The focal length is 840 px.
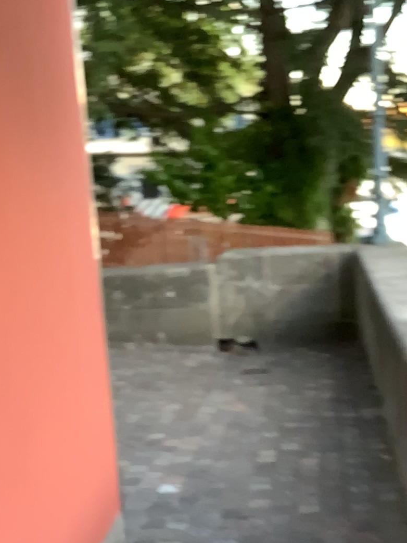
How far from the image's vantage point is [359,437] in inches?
169

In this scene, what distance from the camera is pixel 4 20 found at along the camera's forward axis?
204 centimetres

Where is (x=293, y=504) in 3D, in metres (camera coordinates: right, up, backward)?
(0.37, -0.96, -3.46)

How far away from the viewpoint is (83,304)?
222 centimetres

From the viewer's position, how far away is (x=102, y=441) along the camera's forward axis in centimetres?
266

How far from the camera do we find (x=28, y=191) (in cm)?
210

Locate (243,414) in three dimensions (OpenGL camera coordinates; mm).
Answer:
(231, -835, -4908)

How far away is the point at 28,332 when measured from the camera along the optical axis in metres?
2.01

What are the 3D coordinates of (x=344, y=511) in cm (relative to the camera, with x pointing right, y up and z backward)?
(56, -96, -334)

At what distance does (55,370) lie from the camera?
2119 mm

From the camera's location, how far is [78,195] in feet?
7.10

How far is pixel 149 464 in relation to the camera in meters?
4.07
